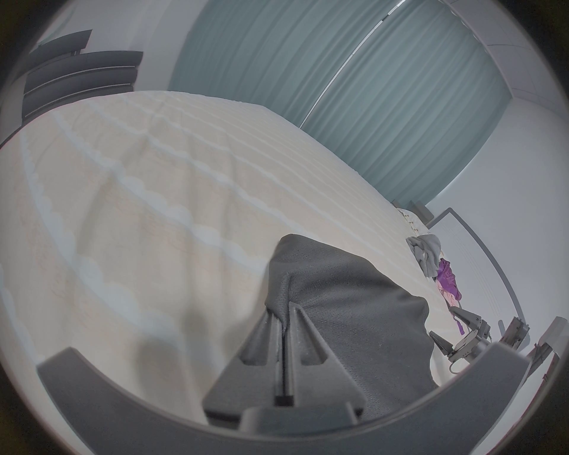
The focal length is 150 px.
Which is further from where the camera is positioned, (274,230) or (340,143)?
(340,143)

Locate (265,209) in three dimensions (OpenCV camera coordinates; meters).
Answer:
(-0.023, -0.021, 0.183)

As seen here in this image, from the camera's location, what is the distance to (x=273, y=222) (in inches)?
6.96

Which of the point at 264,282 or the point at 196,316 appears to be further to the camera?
the point at 264,282

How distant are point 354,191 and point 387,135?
1159 millimetres

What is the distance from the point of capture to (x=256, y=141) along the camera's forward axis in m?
0.324

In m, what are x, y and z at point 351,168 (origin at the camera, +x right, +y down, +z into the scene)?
(0.473, -0.414, 0.993)

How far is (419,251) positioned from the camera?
20.13 inches

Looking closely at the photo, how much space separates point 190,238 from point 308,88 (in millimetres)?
1561

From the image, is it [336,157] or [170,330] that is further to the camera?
[336,157]

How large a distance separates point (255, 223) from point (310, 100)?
1489mm

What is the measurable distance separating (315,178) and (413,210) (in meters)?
1.820

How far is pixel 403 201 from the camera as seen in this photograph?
147.5 centimetres

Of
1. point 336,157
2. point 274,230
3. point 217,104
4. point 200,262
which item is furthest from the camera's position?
point 336,157

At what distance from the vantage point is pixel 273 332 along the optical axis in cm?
6.5

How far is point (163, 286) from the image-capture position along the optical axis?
3.06 inches

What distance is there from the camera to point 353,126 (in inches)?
45.95

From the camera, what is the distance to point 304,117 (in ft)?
3.964

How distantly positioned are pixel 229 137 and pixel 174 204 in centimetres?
21.6

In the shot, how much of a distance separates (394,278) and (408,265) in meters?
0.188

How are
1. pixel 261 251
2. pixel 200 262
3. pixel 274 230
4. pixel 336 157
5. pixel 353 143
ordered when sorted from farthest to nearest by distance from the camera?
1. pixel 353 143
2. pixel 336 157
3. pixel 274 230
4. pixel 261 251
5. pixel 200 262

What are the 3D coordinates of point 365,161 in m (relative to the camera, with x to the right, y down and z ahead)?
(0.802, -0.647, 1.334)

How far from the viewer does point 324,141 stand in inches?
51.32
